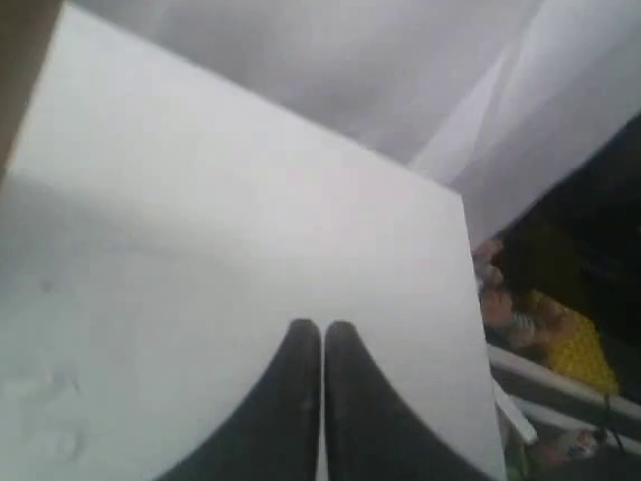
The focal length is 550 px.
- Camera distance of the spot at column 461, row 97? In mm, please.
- Roughly 660 millimeters.
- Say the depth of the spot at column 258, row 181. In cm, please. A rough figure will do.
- Roughly 52 centimeters.
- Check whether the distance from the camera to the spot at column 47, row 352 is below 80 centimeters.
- Yes.
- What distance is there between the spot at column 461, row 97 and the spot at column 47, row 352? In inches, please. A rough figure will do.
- Roughly 21 inches.
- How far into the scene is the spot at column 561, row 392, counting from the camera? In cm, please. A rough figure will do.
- Roughly 166 centimeters.
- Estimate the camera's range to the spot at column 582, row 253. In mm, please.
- Roughly 2141 millimeters.
